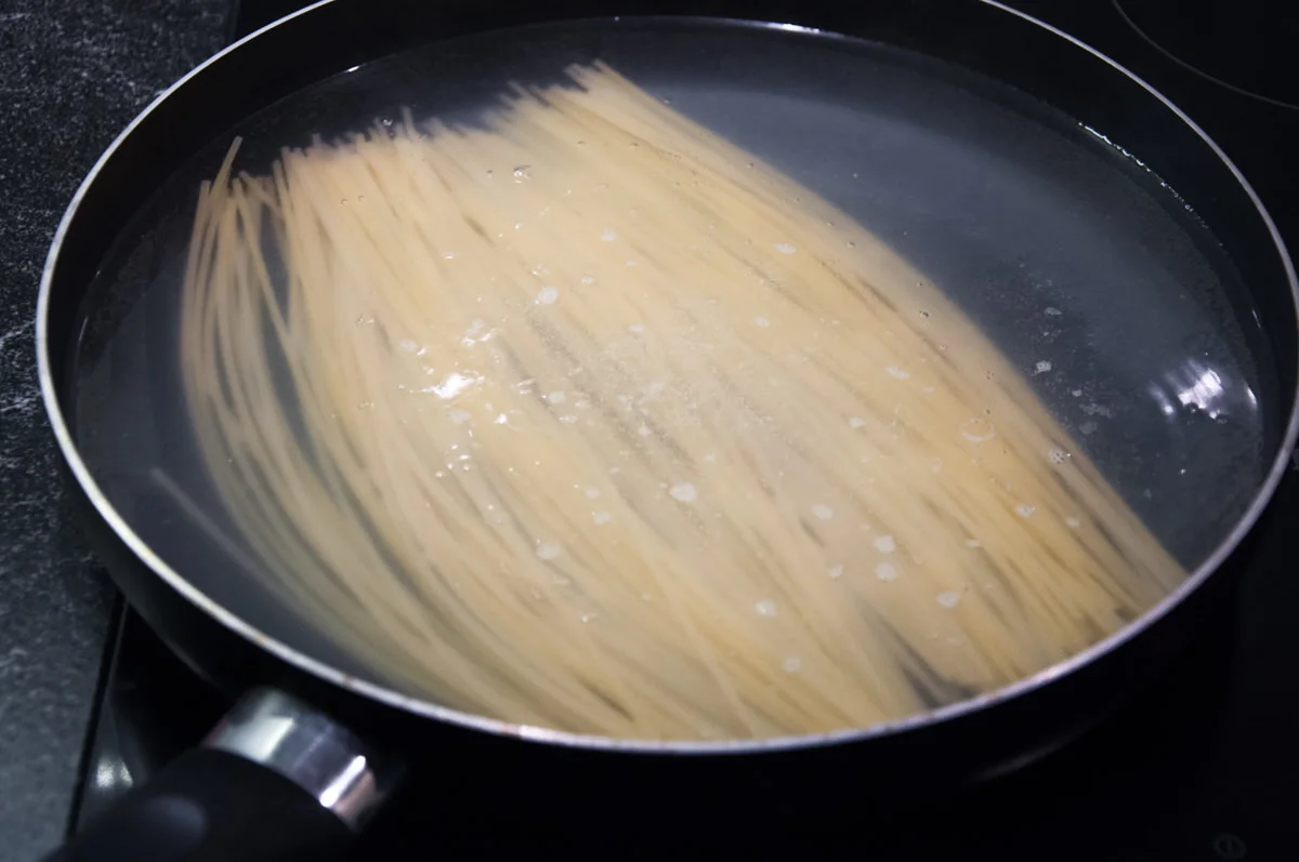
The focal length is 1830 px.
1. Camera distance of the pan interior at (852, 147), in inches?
17.4 in.
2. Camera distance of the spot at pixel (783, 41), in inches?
18.5 in.
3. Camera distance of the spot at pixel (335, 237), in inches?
16.3 in.
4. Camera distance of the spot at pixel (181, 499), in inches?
14.1 in.
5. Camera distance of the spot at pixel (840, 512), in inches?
14.4 in.
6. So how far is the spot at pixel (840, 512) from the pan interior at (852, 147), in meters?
0.115 m.
